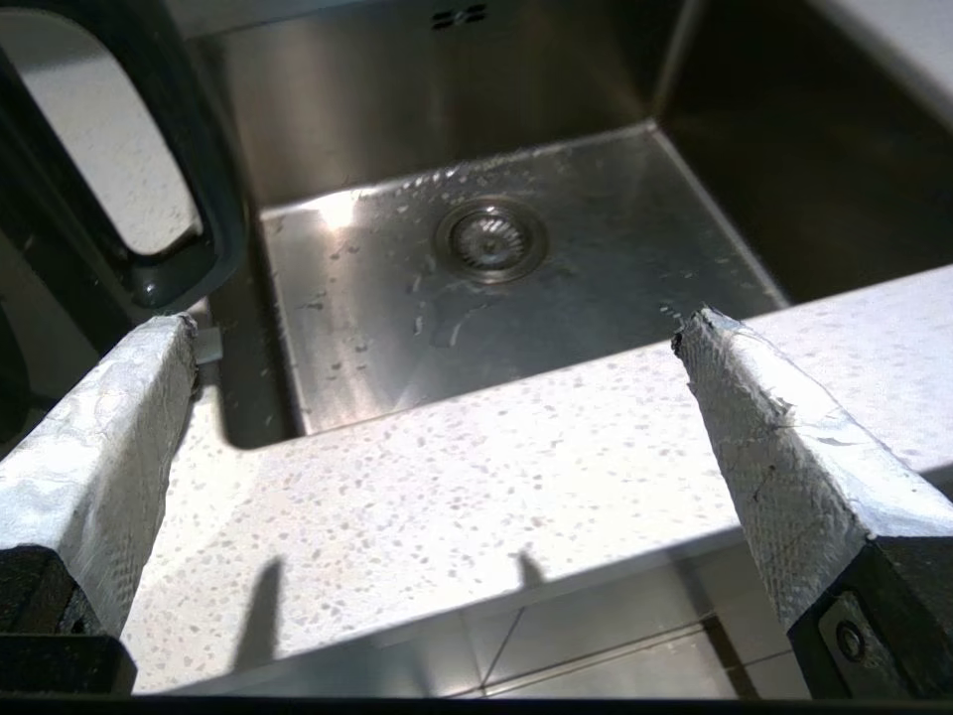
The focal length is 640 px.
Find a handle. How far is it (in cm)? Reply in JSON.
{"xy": [171, 279], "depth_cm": 26.5}
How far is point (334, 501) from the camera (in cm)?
30.2
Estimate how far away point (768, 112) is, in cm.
56.8
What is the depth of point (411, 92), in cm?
62.6
